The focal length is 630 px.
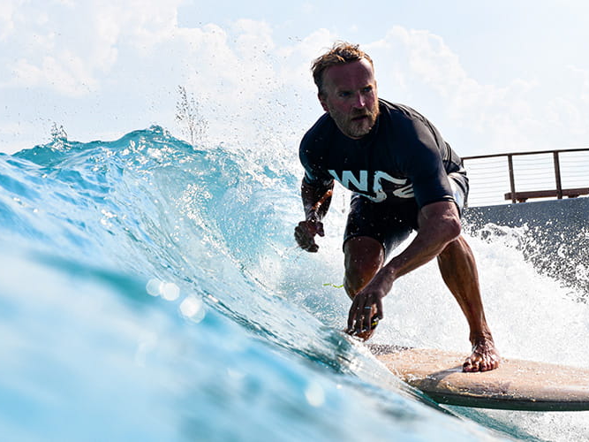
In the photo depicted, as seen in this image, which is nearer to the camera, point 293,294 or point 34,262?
point 34,262

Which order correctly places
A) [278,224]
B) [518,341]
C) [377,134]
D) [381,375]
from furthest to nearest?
1. [278,224]
2. [518,341]
3. [377,134]
4. [381,375]

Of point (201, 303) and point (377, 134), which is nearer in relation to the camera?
point (201, 303)

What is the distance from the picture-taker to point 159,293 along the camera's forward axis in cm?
142

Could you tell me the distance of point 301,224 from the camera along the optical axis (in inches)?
127

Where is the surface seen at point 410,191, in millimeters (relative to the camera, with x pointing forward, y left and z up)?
(3104, -560, 144)

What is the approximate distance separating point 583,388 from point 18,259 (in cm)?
209

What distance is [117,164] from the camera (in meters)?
4.81

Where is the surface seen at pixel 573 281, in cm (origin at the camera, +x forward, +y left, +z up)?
(1033, -445, -97)

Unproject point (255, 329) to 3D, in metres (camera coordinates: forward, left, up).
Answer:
(2.01, 0.12, -0.34)

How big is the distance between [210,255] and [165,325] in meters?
2.21

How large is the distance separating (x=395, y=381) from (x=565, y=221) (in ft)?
34.8

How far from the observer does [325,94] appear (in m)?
2.89

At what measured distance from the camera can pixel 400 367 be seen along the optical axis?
2741 millimetres

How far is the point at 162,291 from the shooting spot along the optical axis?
1.46 meters

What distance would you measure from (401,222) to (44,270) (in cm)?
234

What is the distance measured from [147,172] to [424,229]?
3.16 m

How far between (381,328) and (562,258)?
8090 millimetres

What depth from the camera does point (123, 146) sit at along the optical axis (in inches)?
241

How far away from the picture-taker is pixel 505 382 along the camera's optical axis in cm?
250

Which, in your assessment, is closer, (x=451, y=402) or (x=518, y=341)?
(x=451, y=402)

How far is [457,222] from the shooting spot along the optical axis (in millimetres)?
2594

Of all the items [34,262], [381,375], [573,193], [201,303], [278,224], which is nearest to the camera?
[34,262]
